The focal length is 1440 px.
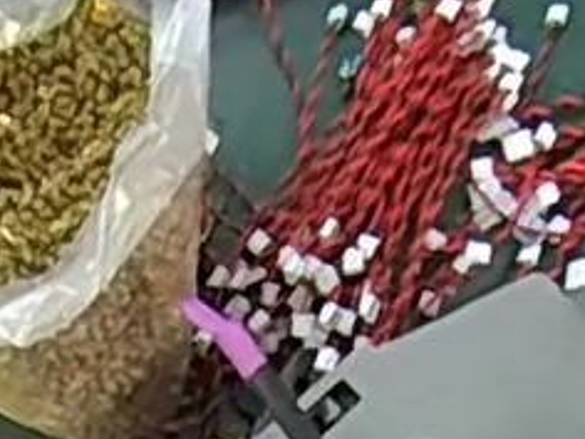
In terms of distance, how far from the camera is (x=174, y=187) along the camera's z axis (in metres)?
0.551

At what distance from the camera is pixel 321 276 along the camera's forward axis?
2.089ft

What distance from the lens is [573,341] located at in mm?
569

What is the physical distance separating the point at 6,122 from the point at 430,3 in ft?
0.746

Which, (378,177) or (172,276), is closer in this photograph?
(172,276)

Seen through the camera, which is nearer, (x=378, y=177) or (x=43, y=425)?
(x=43, y=425)

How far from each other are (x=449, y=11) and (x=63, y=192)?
22.5cm

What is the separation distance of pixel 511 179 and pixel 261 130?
121mm

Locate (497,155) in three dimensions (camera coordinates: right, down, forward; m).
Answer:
(0.097, -0.030, 0.699)

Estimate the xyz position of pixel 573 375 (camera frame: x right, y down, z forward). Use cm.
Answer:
(10.9, 6.1, 56.8)

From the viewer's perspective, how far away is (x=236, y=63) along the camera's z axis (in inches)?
28.03

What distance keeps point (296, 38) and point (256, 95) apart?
0.117 ft

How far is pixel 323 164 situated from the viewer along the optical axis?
67.3 centimetres

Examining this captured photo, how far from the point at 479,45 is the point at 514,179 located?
70 mm

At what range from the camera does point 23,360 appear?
1.801 feet

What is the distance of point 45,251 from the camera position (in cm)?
56.6

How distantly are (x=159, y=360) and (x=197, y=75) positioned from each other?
0.407 feet

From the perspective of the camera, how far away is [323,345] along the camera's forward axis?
2.079ft

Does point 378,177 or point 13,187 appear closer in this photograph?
point 13,187

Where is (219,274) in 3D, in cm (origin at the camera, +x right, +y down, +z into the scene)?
(-3.3, 2.4, 64.3)

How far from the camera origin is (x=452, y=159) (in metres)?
0.689
